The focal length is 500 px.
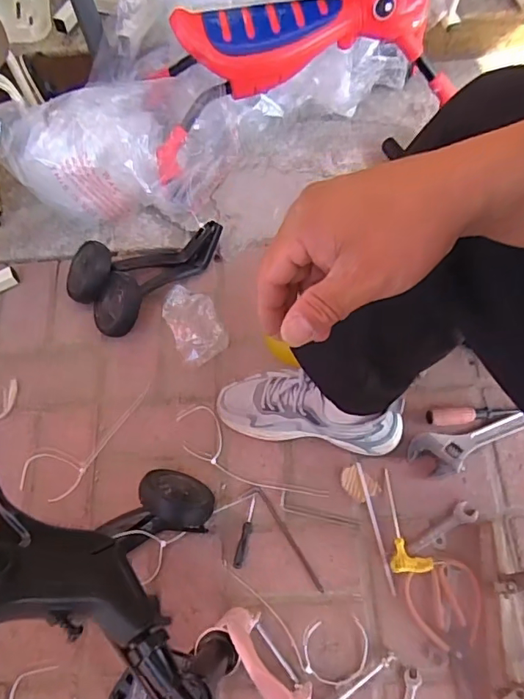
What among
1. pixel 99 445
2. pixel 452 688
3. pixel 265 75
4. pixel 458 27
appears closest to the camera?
pixel 452 688

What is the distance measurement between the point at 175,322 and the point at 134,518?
12.54 inches

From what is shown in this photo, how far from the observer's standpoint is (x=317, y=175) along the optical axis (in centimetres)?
105.2

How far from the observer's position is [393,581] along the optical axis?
0.68 metres

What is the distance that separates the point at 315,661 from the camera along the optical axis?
629mm

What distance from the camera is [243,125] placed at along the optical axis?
0.99 m

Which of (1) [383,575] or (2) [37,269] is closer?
(1) [383,575]

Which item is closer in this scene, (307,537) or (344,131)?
(307,537)

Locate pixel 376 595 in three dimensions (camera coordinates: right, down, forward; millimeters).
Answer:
(158, 342, 673)

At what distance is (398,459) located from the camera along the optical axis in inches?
29.85

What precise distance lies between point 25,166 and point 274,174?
456mm

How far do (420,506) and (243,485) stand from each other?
0.27 metres

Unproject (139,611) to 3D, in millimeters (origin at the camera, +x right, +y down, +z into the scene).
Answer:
(-39, 84, 149)

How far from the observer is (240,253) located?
3.053 feet

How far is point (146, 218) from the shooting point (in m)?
0.96

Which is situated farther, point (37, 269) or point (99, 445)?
point (37, 269)

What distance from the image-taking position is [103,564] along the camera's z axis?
15.4 cm

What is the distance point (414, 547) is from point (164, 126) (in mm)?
767

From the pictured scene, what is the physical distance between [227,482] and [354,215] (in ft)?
1.77

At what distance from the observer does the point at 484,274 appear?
1.362 ft

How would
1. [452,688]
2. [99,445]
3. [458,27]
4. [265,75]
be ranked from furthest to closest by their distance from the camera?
[458,27] > [265,75] > [99,445] > [452,688]

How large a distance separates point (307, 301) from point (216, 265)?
2.068ft

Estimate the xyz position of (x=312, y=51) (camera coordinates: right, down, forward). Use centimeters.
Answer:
(7.9, -49.1, 89.3)
